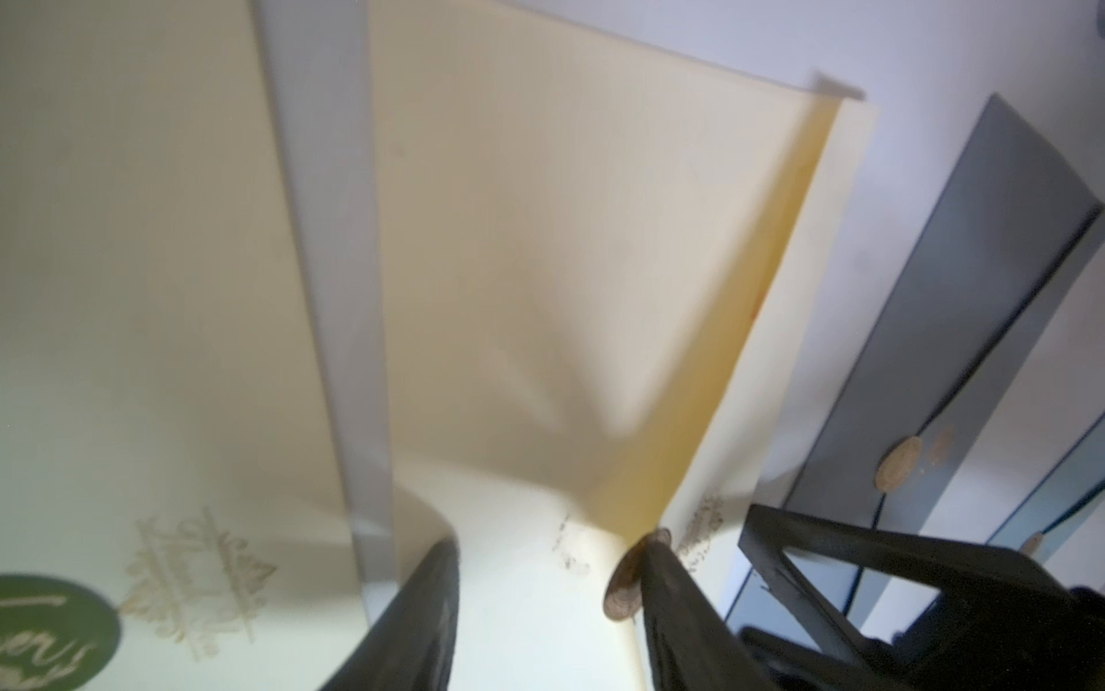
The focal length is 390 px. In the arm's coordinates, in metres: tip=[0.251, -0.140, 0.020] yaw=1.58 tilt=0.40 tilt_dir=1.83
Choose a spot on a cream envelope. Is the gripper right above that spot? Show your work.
Cream envelope: at (612, 190)
Going straight down, the gripper lands at: (536, 529)
Gap right in the picture ≈ 0.017 m
Gap up in the picture ≈ 0.081 m
Picture right, in the arm's axes = (cos(yaw), sin(yaw)) = (cos(1.58), sin(1.58)) = (-0.009, 1.000)
Picture up, in the arm's axes = (-sin(yaw), cos(yaw)) = (-1.000, -0.009)
Move = gap right × picture right + gap up × picture up = 0.017 × (-0.009, 1.000) + 0.081 × (-1.000, -0.009) = (-0.081, 0.016) m
Goal = tip + move = (0.251, -0.140) + (-0.081, 0.016) = (0.170, -0.124) m
Distance to move = √((-0.081)² + 0.016²) = 0.083 m
Lined up (within 0.02 m)? 0.083 ≥ 0.02, so no
